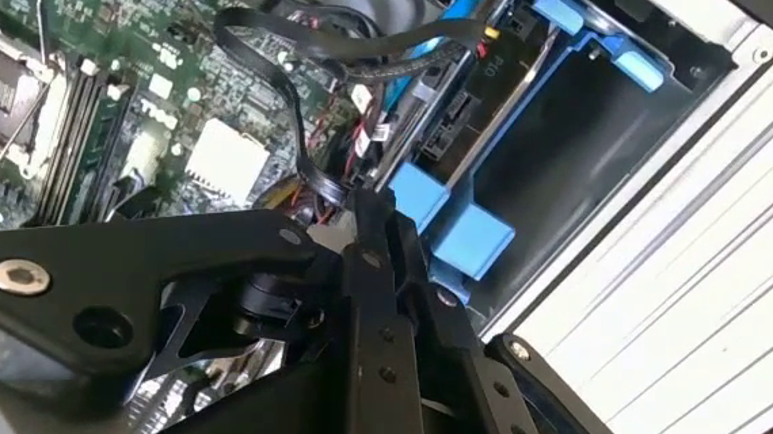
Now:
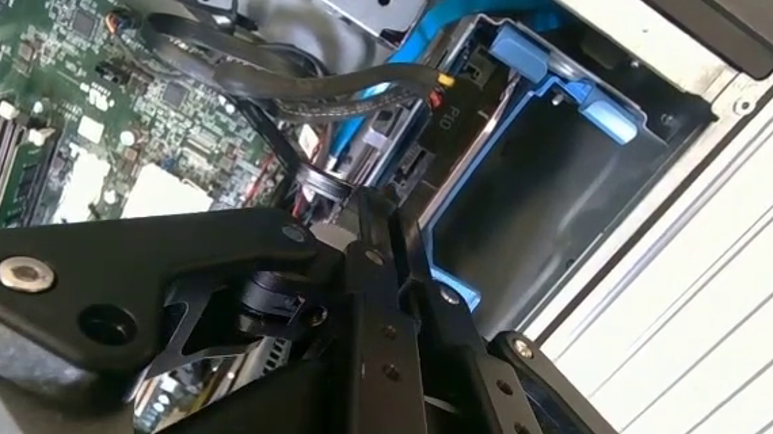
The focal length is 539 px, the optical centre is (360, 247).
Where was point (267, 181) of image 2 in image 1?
[320, 135]
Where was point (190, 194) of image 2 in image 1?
[248, 148]
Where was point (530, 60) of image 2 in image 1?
[569, 14]
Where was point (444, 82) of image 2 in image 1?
[490, 34]
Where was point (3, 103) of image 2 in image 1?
[86, 61]
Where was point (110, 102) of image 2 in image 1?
[179, 61]
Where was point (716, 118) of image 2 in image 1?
[736, 66]
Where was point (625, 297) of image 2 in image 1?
[658, 256]
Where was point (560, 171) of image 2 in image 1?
[596, 125]
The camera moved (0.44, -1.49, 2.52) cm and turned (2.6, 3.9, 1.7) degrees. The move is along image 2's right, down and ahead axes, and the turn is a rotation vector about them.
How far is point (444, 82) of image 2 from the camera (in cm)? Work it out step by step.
Match in image 1: (490, 34)
Lens distortion: small
With the camera's turn undone = (490, 34) rotated by (-2.6, -3.9, -1.7) degrees = (444, 61)
Parallax in y = 61 - 82 = -21 px
Pixels from centre = 61 - 247 = -186 px
Depth = (focal length × move down - pixels from centre × move ahead) / parallax = (539 × (-1.49) - (-186) × 2.52) / (-21) = (-803.11 - (-468.72)) / (-21) = -334.39 / (-21) = 15.9 cm
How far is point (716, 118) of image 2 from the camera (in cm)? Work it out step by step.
Match in image 1: (736, 66)
Lens distortion: small
With the camera's turn undone = (736, 66) rotated by (-2.6, -3.9, -1.7) degrees = (674, 90)
Parallax in x = 674 - 716 = -42 px
Pixels from centre = 674 - 360 = 314 px
Depth = (focal length × move right - pixels from centre × move ahead) / parallax = (539 × 0.44 - 314 × 2.52) / (-42) = (237.16 - 791.28) / (-42) = -554.12 / (-42) = 13.2 cm
